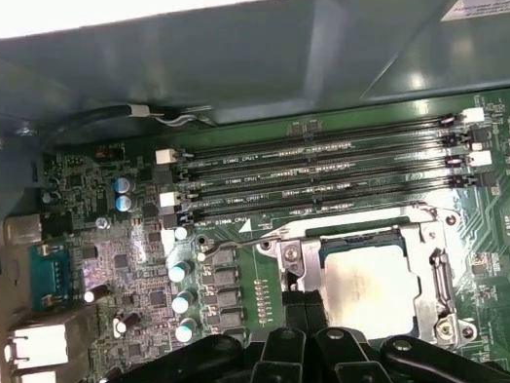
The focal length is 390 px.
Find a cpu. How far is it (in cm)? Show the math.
Location: (370, 284)
Edges: (362, 248), (377, 337)
Span in pixels = sqrt((377 - 362)**2 + (337 - 248)**2) = 90 px
Real span ~ 4.3 cm
Depth = focal length * real span / span in pixels = 390 * 4.3 / 90 = 18.6 cm
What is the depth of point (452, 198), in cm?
19.5
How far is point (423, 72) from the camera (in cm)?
15.1
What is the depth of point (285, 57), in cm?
11.8
